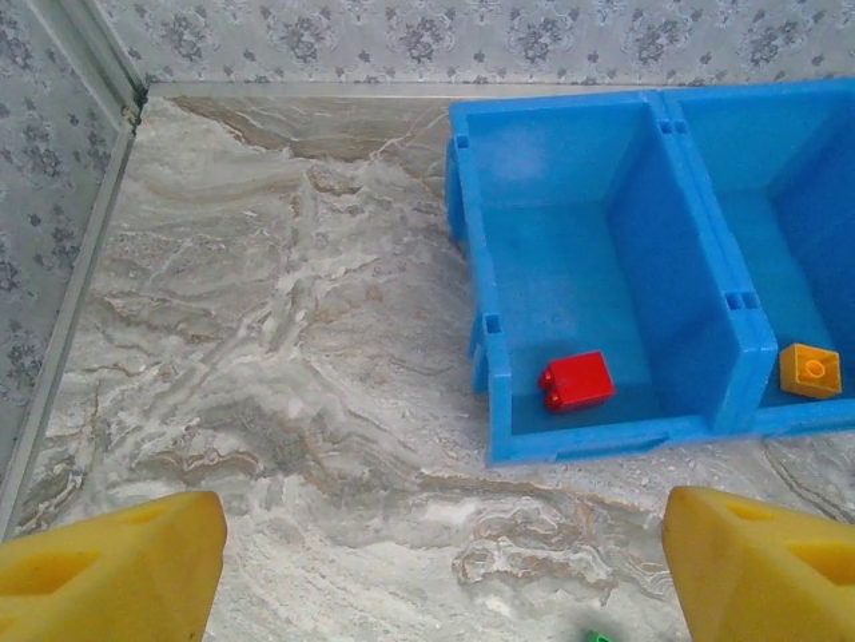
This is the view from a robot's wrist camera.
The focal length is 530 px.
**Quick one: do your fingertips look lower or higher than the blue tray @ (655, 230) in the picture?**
In the picture, the fingertips appear lower than the blue tray @ (655, 230).

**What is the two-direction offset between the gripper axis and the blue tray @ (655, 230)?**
Aligning the claw with the blue tray @ (655, 230) in the gripper frame takes 6.1 inches to the right and 1.3 inches down.

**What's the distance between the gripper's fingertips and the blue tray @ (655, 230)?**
Distance from the fingertips to the blue tray: 13.5 inches.

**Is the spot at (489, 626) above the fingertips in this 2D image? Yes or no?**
No.

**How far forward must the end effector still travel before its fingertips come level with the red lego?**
Projected onto the approach axis, the distance from the fingertips to the red lego comes to 9.5 inches.

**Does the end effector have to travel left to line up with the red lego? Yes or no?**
No.

